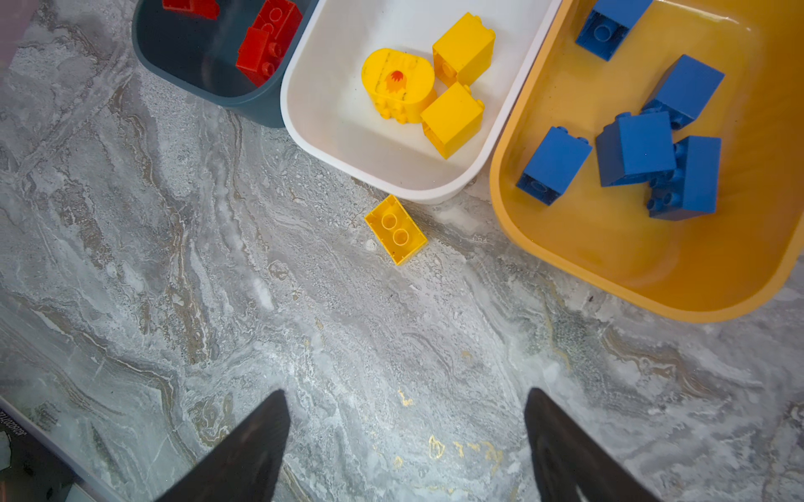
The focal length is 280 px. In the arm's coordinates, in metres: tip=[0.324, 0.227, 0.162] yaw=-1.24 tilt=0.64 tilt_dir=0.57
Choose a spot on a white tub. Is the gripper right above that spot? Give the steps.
White tub: pixel (381, 150)
Spot straight below the gripper: (431, 335)
Gap right in the picture ≈ -0.044 m
Gap up in the picture ≈ 0.156 m
Picture right, in the arm's axes = (cos(yaw), sin(yaw)) = (cos(-1.24), sin(-1.24)) = (0.325, -0.946)
Picture up, in the arm's axes = (-sin(yaw), cos(yaw)) = (0.946, 0.325)
Move = gap right * picture right + gap up * picture up = -0.044 * (0.325, -0.946) + 0.156 * (0.946, 0.325) = (0.133, 0.092) m
Target = tip + move = (0.324, 0.227) + (0.133, 0.092) = (0.457, 0.319) m
Length of the move = sqrt(0.133^2 + 0.092^2) = 0.162 m
Lined up (within 0.02 m)? 0.162 >= 0.02, so no
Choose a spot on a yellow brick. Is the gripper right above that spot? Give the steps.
Yellow brick: pixel (465, 47)
Spot straight below the gripper: (431, 335)
Gap right in the picture ≈ 0.032 m
Gap up in the picture ≈ 0.213 m
Picture right, in the arm's axes = (cos(yaw), sin(yaw)) = (cos(-1.24), sin(-1.24)) = (0.325, -0.946)
Picture up, in the arm's axes = (-sin(yaw), cos(yaw)) = (0.946, 0.325)
Move = gap right * picture right + gap up * picture up = 0.032 * (0.325, -0.946) + 0.213 * (0.946, 0.325) = (0.212, 0.039) m
Target = tip + move = (0.324, 0.227) + (0.212, 0.039) = (0.536, 0.266) m
Length of the move = sqrt(0.212^2 + 0.039^2) = 0.216 m
Lined up (within 0.02 m)? 0.216 >= 0.02, so no
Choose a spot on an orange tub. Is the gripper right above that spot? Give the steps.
Orange tub: pixel (699, 269)
Spot straight below the gripper: (431, 335)
Gap right in the picture ≈ 0.183 m
Gap up in the picture ≈ 0.049 m
Picture right, in the arm's axes = (cos(yaw), sin(yaw)) = (cos(-1.24), sin(-1.24)) = (0.325, -0.946)
Picture up, in the arm's axes = (-sin(yaw), cos(yaw)) = (0.946, 0.325)
Move = gap right * picture right + gap up * picture up = 0.183 * (0.325, -0.946) + 0.049 * (0.946, 0.325) = (0.106, -0.157) m
Target = tip + move = (0.324, 0.227) + (0.106, -0.157) = (0.430, 0.070) m
Length of the move = sqrt(0.106^2 + (-0.157)^2) = 0.189 m
Lined up (within 0.02 m)? 0.189 >= 0.02, so no
